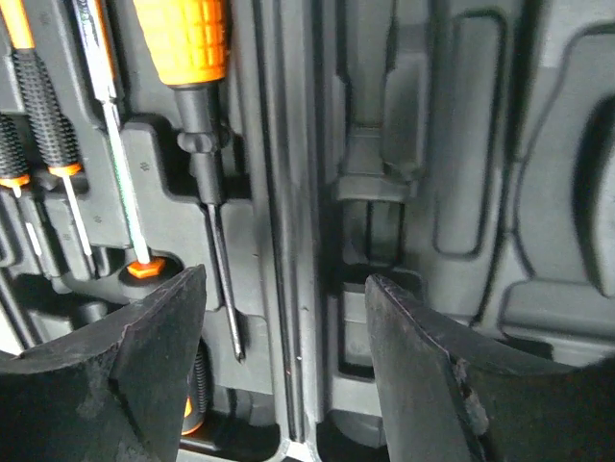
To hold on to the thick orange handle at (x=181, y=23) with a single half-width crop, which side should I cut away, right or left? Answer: right
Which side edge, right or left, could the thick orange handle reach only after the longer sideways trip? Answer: right
